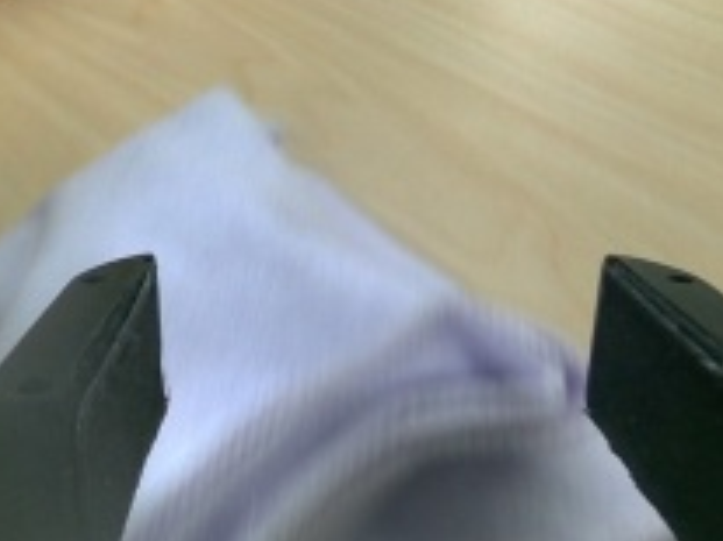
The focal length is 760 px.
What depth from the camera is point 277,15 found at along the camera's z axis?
309 millimetres

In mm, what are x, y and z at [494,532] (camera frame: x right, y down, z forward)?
(30, 59, 175)

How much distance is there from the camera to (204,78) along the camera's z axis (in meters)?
0.289

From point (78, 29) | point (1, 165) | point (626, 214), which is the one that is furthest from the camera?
point (78, 29)

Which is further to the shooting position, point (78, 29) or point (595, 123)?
point (78, 29)

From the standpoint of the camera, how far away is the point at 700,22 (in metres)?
0.274

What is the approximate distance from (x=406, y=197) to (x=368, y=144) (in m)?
0.028

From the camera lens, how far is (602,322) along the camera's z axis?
0.099 meters

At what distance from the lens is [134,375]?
0.086 meters

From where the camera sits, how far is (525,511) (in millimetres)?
177

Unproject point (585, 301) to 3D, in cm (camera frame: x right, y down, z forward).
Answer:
(6.0, 0.8, 21.1)

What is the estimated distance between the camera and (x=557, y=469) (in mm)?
182

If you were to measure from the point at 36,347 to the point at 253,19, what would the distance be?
261 mm

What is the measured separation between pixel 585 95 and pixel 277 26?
0.125 m

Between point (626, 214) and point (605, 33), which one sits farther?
point (605, 33)

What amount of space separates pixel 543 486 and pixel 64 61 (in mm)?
252

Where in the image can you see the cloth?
(270, 472)

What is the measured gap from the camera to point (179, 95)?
0.936ft
